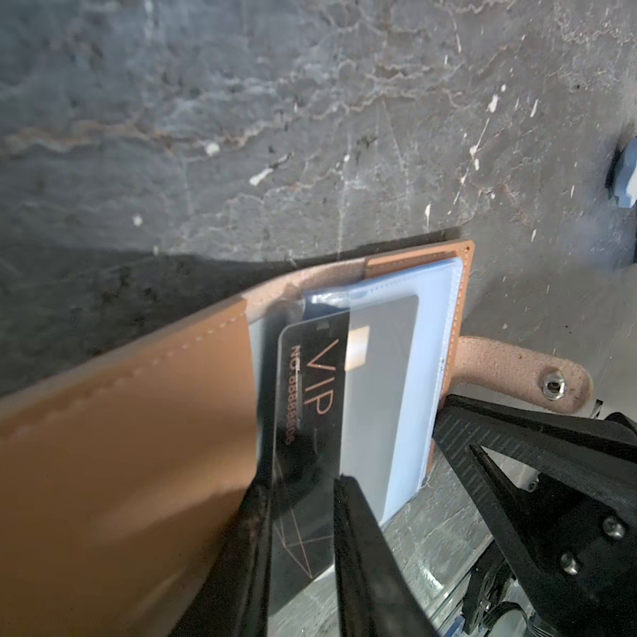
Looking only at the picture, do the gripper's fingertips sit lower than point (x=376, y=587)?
no
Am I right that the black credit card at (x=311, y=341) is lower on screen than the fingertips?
no
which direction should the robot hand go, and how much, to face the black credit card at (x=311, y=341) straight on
right: 2 mm; up: 42 mm
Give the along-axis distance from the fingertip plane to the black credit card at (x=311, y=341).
10 mm
